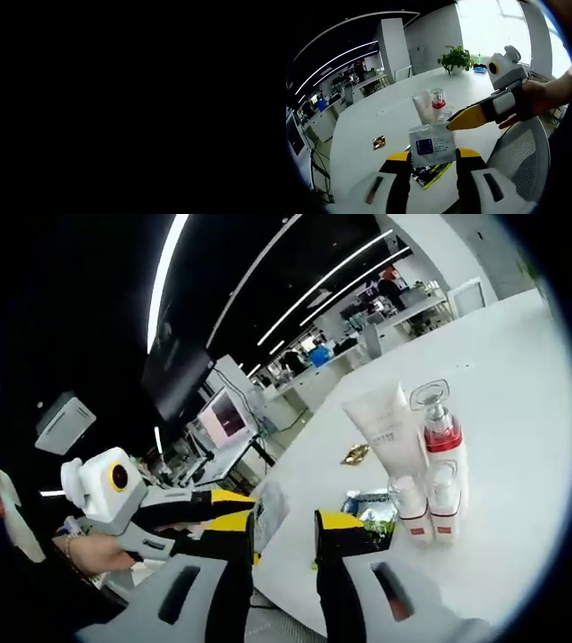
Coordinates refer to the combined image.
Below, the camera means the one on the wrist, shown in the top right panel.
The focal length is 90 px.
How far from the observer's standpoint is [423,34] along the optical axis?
2.551m

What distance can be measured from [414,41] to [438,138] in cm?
384.7

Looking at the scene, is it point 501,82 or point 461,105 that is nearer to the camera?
point 501,82

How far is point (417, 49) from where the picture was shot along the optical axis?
3039 mm

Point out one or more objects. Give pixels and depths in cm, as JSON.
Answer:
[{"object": "white table", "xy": [362, 125], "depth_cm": 46.7}, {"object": "dark foil packet", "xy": [429, 173], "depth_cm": 22.0}, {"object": "blue square label", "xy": [430, 146], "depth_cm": 11.9}]

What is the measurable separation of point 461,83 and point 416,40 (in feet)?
10.505

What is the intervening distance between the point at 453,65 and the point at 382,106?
77.5cm

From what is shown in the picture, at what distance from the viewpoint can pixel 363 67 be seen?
3108mm

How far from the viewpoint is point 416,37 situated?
278.5 centimetres

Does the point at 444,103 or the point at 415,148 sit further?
the point at 444,103

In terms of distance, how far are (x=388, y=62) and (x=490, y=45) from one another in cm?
278.9

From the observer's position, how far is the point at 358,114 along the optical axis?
0.591 meters

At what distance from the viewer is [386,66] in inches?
102.45

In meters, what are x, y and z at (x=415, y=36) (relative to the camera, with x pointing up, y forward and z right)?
(2.655, 2.777, -0.584)

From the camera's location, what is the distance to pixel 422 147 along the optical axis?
118 millimetres

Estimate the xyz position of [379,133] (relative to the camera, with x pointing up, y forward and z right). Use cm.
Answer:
(-12.9, 39.0, -24.5)

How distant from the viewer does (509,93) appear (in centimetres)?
9.5

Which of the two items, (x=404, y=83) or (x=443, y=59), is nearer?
(x=443, y=59)
